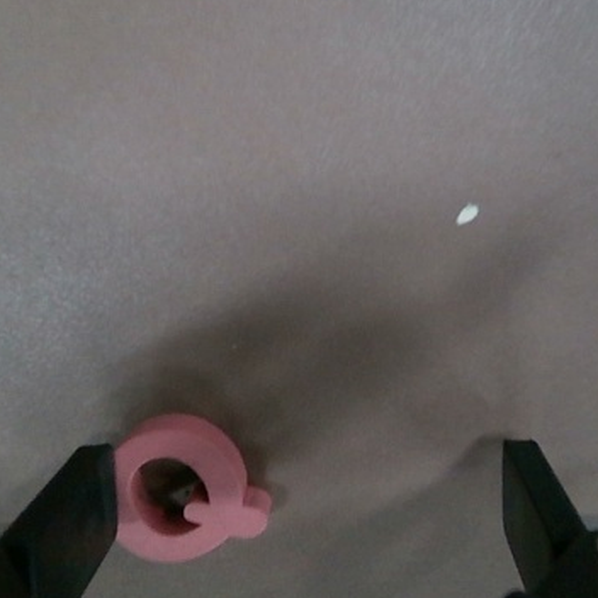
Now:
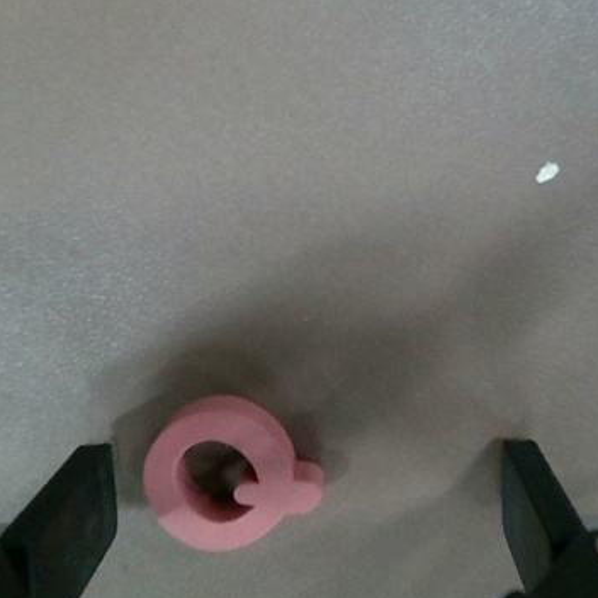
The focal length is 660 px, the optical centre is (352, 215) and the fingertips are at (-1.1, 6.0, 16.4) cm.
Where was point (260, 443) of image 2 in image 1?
[215, 464]
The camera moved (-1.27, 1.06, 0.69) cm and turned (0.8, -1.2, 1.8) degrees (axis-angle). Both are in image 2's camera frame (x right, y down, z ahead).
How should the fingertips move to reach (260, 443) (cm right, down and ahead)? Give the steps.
Match in image 1: (215, 464)
Lens distortion: small
Corrected for the turn = (215, 464) rotated by (-0.8, 1.2, -1.8) degrees = (237, 478)
Parallax in y = 478 - 443 = 35 px
Pixels from centre = 478 - 215 = 263 px
Depth = (focal length * move down - pixels from centre * move ahead) / parallax = (660 * 1.06 - 263 * 0.69) / 35 = (699.6 - 181.47) / 35 = 518.13 / 35 = 14.8 cm
Right of the camera = (x - centre x) * depth / focal length = (260 - 352) * 14.8 / 660 = -2.1 cm
Down from the camera = (y - centre y) * depth / focal length = (443 - 215) * 14.8 / 660 = 5.1 cm
Offset = (right, down, depth) - fingertips = (-2.1, 5.1, 14.8) - (-1.1, 6.0, 16.4) = (-1.0, -0.9, -1.6) cm
Would closing now pinch that exact spot? maybe
